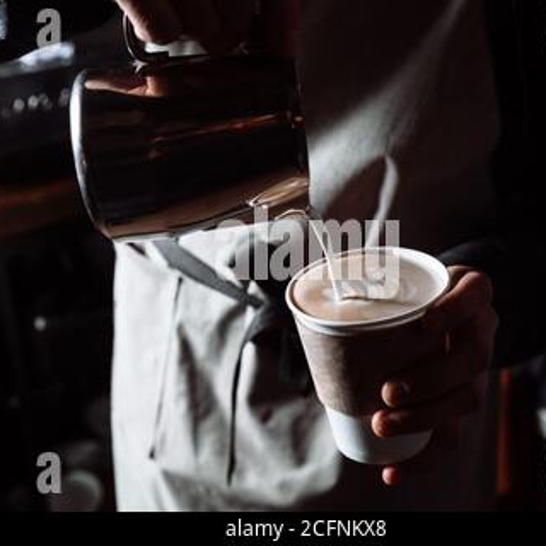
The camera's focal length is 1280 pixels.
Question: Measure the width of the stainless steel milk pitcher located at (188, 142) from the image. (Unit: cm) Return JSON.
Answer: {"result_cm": 8.4}

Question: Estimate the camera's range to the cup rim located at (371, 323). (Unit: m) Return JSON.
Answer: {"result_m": 0.616}

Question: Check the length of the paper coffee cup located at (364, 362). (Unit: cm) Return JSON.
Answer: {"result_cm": 10.7}

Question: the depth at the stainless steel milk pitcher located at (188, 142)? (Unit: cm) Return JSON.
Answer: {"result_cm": 61.8}

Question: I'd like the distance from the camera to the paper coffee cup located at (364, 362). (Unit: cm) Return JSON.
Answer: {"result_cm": 63.2}

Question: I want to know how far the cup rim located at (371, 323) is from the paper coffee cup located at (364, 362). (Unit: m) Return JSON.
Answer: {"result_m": 0.026}

